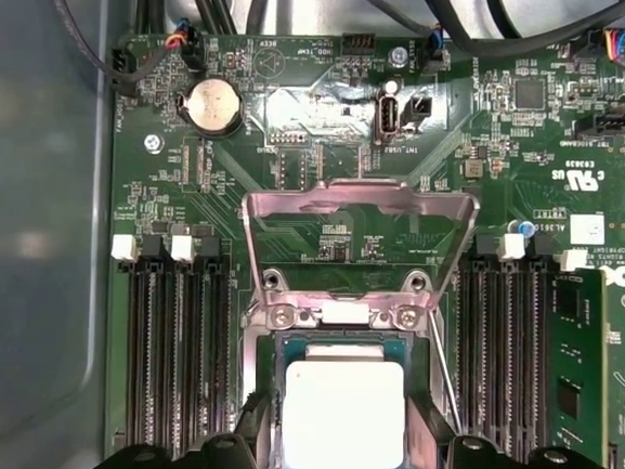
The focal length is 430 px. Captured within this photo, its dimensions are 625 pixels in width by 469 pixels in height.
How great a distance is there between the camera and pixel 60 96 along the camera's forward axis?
0.137m

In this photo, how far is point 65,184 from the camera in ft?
0.461

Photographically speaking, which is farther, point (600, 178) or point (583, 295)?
point (600, 178)

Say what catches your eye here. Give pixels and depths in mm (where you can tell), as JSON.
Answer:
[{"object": "raised metal load plate", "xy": [360, 196]}, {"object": "cpu", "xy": [343, 420], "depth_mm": 148}]

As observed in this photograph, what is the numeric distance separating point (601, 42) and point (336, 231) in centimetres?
11.9

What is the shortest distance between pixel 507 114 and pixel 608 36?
4.1cm

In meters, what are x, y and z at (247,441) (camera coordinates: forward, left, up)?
(0.115, 0.017, -0.056)

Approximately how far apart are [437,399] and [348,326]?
1.76 inches

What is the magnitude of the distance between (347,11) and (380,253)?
10.6 centimetres

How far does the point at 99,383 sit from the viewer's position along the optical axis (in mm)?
161

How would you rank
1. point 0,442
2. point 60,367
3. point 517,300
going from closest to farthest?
point 0,442 → point 60,367 → point 517,300

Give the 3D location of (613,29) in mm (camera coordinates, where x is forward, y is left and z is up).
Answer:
(150, -108, 73)

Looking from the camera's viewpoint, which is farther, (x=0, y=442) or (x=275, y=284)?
(x=275, y=284)

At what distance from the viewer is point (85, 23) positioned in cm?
15.0

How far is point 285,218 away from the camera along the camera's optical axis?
0.166 metres

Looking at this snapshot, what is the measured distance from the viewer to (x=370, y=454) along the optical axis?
14.7cm

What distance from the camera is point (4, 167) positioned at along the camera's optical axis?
0.113m

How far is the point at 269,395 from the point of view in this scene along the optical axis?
0.158m
